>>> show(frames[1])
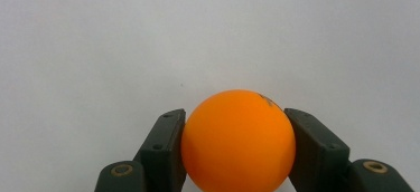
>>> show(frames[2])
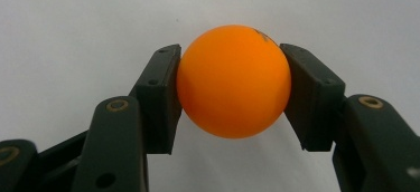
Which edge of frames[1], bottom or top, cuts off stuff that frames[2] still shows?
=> bottom
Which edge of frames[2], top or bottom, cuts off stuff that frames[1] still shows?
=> top
